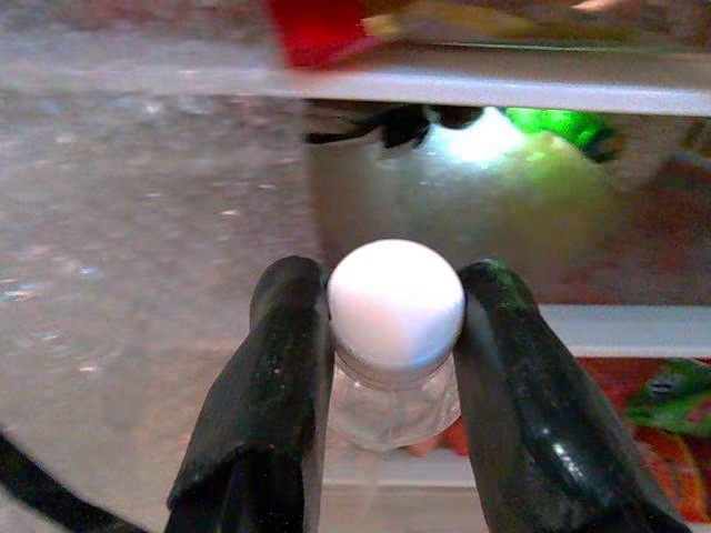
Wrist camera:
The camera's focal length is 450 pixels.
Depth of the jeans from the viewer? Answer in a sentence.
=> The camera can't see the jeans from here.
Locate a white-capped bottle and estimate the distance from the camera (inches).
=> column 397, row 322, 3.3 in
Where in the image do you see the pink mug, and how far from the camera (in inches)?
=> I can't answer that: there isn't a pink mug in the photo.
